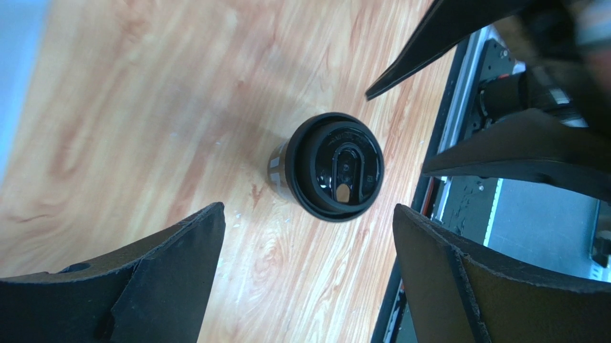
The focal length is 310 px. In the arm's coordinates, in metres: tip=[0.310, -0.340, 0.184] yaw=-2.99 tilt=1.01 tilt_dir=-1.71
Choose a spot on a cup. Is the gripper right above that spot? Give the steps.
Cup: pixel (335, 166)
Going straight down, the gripper lands at: (235, 204)
Gap right in the image ≈ 0.053 m
Gap up in the image ≈ 0.031 m
Image right, in the arm's axes = (cos(yaw), sin(yaw)) = (cos(-2.99), sin(-2.99)) = (-0.989, -0.151)
Image up, in the arm's axes = (-sin(yaw), cos(yaw)) = (0.151, -0.989)
Move = gap right × image right + gap up × image up = 0.053 × (-0.989, -0.151) + 0.031 × (0.151, -0.989) = (-0.048, -0.039) m
Goal = tip + move = (0.310, -0.340) + (-0.048, -0.039) = (0.262, -0.379) m
Distance to move = √((-0.048)² + (-0.039)²) = 0.062 m
Lined up (within 0.02 m)? 0.062 ≥ 0.02, so no
